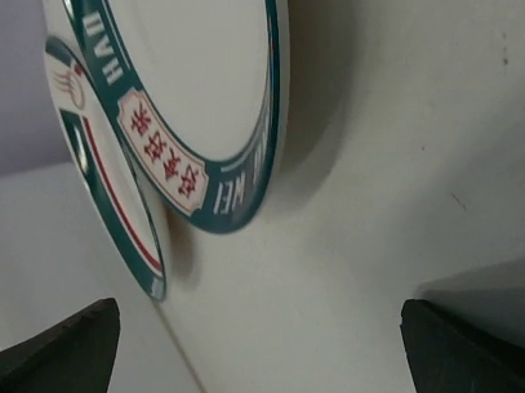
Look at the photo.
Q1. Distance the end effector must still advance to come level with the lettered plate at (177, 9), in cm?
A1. 12.4 cm.

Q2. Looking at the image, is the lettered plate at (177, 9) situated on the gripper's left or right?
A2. Left.

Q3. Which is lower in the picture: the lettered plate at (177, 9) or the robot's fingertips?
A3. The robot's fingertips.

